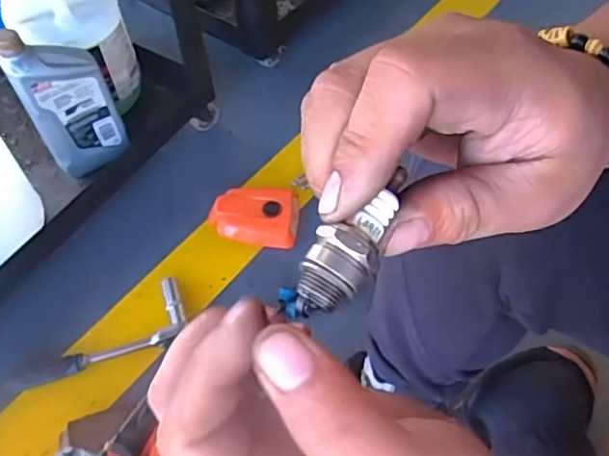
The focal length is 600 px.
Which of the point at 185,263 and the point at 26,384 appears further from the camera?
the point at 185,263

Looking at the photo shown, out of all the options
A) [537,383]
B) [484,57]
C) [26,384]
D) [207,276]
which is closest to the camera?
[484,57]

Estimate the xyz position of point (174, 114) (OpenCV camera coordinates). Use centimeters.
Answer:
(-20.9, -18.3, 98.5)

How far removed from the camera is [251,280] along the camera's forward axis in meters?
0.876

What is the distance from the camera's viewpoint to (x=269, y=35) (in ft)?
3.329

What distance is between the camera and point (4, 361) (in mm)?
827

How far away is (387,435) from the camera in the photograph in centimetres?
15.6

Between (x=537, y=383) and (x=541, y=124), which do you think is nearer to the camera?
(x=541, y=124)

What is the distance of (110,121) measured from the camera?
875 millimetres

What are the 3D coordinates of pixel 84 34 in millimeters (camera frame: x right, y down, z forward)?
(-294, -260, 823)

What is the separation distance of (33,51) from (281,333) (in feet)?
2.388

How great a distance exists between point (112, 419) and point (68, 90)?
16.60 inches

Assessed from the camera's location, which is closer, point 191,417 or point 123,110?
point 191,417

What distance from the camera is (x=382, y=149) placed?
0.162 metres

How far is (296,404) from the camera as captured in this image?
158 mm

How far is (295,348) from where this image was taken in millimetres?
162

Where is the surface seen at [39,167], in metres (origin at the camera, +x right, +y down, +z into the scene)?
(-0.394, -0.090, 0.916)

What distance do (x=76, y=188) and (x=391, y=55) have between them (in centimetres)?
82.3

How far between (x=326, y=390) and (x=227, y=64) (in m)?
1.001

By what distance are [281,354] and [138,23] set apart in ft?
3.611

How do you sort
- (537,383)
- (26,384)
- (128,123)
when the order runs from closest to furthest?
(537,383), (26,384), (128,123)

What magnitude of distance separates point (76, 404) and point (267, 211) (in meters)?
0.363

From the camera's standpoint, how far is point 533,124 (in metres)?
0.179
